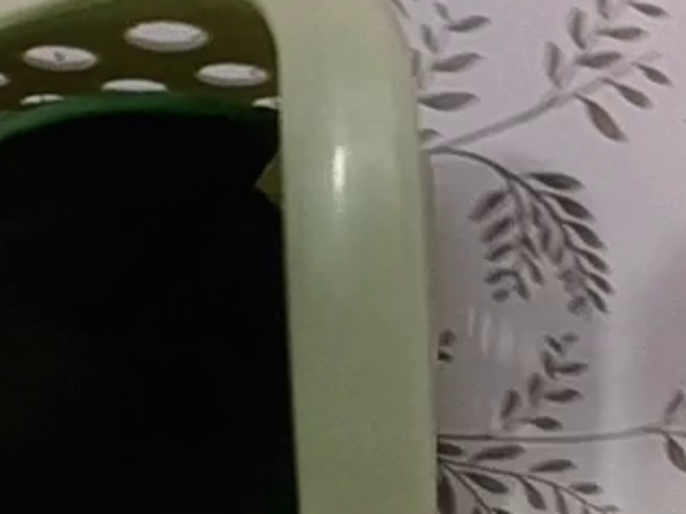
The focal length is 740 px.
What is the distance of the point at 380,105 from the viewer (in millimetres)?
68

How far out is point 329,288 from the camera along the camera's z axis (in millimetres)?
66

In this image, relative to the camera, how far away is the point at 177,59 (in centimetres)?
9.6

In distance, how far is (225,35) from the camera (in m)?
0.088

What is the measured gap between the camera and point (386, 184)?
0.067 meters

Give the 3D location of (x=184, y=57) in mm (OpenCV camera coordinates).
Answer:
(-21, -26, 95)

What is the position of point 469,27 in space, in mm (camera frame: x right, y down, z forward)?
(25, -47, 145)

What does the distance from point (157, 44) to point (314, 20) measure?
0.030 metres

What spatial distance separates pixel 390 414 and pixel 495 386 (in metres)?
0.078

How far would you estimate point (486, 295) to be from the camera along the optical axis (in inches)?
5.52

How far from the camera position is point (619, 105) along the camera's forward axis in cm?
13.4

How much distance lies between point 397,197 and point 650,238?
0.270ft

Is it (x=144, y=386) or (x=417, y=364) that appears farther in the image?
(x=144, y=386)

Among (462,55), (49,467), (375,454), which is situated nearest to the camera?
(375,454)

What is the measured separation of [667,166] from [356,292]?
0.090m

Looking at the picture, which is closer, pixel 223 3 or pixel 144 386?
pixel 223 3

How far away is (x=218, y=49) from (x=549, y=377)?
8.6 centimetres

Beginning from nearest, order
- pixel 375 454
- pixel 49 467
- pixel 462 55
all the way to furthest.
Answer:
pixel 375 454
pixel 49 467
pixel 462 55

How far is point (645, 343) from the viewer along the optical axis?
0.426ft

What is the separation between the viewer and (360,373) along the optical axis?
0.066 meters

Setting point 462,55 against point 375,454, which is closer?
point 375,454

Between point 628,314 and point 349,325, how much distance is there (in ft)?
0.275

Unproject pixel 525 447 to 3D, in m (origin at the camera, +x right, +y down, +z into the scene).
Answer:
(0.035, 0.036, 0.136)
